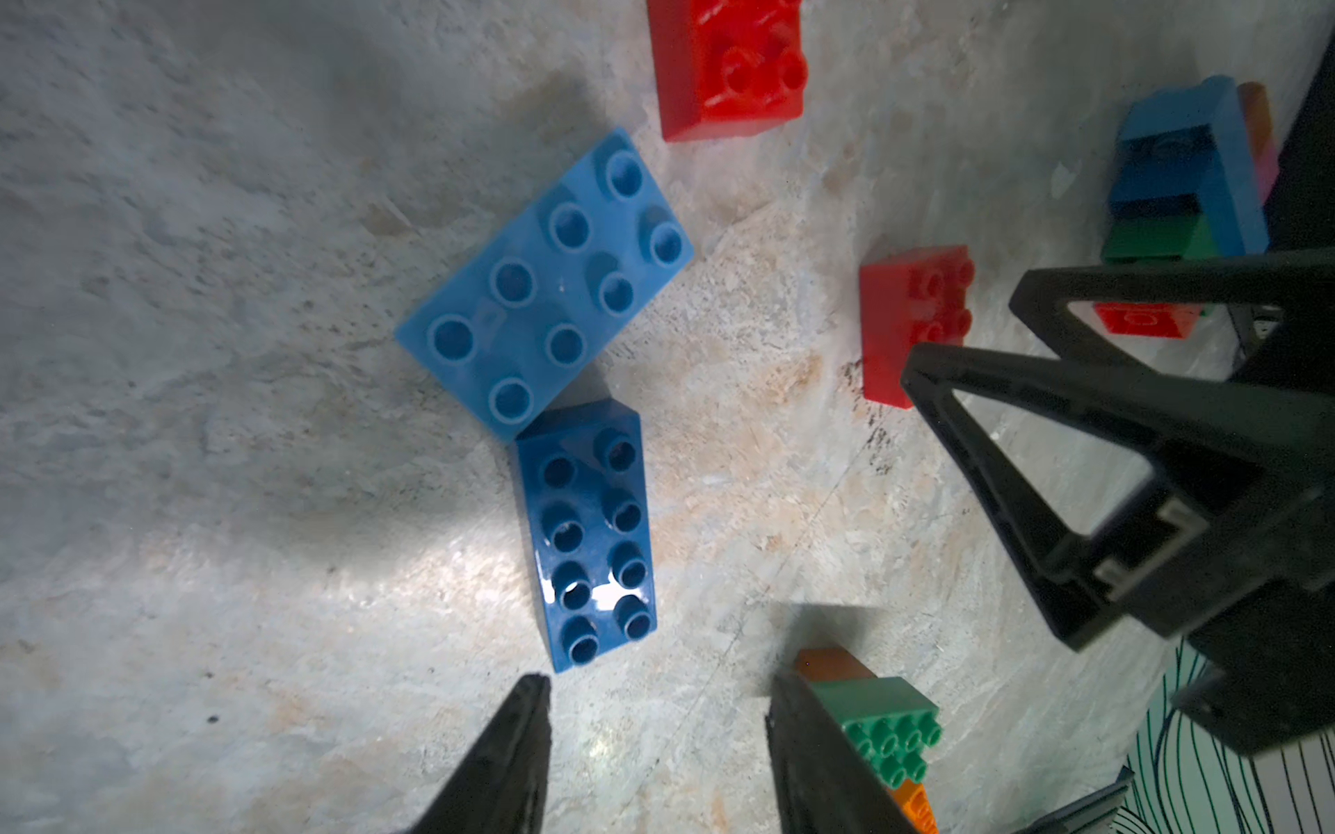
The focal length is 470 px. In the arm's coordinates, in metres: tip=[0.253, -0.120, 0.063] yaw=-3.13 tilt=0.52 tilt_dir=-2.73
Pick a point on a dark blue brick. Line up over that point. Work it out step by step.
Dark blue brick: pixel (588, 533)
Going straight down, the gripper lands at: (598, 594)
Gap right in the picture ≈ -0.002 m
Gap up in the picture ≈ 0.017 m
Picture right, in the arm's axes = (cos(yaw), sin(yaw)) = (cos(-3.13), sin(-3.13)) = (-1.000, -0.012)
Picture up, in the arm's axes = (-sin(yaw), cos(yaw)) = (0.012, -1.000)
Move = gap right · picture right + gap up · picture up = -0.002 · (-1.000, -0.012) + 0.017 · (0.012, -1.000) = (0.002, -0.017) m
Goal = tip + move = (0.253, -0.120) + (0.002, -0.017) = (0.255, -0.137) m
Distance to move = √(0.002² + (-0.017)²) = 0.017 m
Lined up before moving (within 0.02 m)? 0.017 < 0.02, so yes
